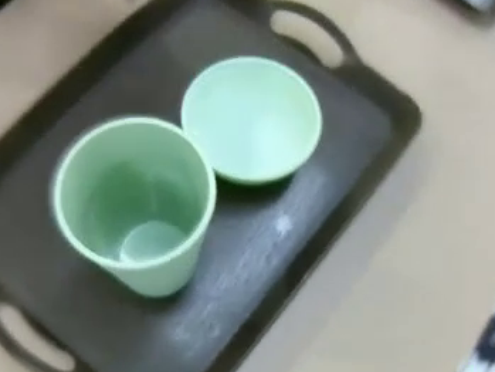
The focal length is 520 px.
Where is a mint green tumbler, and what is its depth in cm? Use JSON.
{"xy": [135, 206], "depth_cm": 39.1}
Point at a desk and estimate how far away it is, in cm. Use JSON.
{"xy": [338, 335], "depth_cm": 42.5}
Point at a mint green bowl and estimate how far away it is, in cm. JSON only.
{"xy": [251, 119], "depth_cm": 41.2}
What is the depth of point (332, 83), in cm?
48.0
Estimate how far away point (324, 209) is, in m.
0.45
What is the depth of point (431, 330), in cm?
43.1
